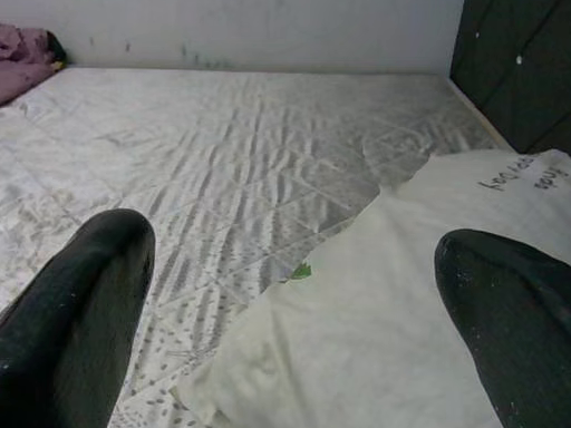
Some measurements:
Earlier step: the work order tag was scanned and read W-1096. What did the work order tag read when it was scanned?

W-1096

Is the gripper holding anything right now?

No, the gripper's jaws are open and nothing is between their tips.

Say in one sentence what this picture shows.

Two dark gripper fingers are open over what looks like a bed, with a patterned pale cover and a plain white fabric item lying on it.

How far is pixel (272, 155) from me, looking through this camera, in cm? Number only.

95.9

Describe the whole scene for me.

The view looks across a wide, pale, patterned surface that resembles a mattress, with a pale wall behind it and a dark panel at the right. A white fabric item with some dark lettering lies on the right side, and a purplish cloth sits in the far left corner. Two dark gripper fingers come in from the left and right edges.

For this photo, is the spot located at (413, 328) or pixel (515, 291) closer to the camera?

pixel (515, 291)

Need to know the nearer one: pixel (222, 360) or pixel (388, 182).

pixel (222, 360)

